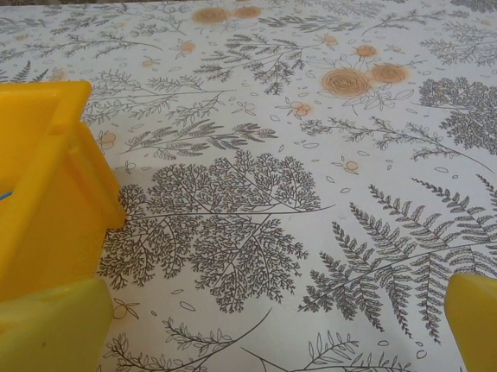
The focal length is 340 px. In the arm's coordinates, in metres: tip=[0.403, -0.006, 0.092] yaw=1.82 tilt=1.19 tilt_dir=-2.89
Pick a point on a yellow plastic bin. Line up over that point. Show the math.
Yellow plastic bin: at (60, 210)
Spot straight below the gripper: (281, 361)
Offset right in the picture ≈ -0.089 m
Offset up in the picture ≈ 0.043 m
Picture right, in the arm's axes = (cos(yaw), sin(yaw)) = (cos(1.82), sin(1.82)) = (-0.247, 0.969)
Picture up, in the arm's axes = (-sin(yaw), cos(yaw)) = (-0.969, -0.247)
Move = offset right * picture right + offset up * picture up = -0.089 * (-0.247, 0.969) + 0.043 * (-0.969, -0.247) = (-0.020, -0.097) m
New position = tip + move = (0.403, -0.006) + (-0.020, -0.097) = (0.383, -0.103) m
Distance to move = sqrt((-0.020)^2 + (-0.097)^2) = 0.099 m
Lined up before moving (within 0.02 m)? 0.099 >= 0.02, so no
